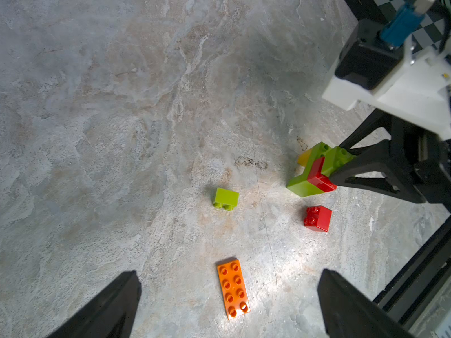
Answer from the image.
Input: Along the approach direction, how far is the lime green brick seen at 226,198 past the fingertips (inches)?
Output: 6in
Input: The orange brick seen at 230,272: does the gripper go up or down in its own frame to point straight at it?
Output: Down
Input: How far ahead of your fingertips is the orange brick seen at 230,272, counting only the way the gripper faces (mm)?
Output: 112mm
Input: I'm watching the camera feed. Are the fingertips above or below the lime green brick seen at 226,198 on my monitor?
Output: Below
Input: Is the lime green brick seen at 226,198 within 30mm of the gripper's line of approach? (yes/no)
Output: No
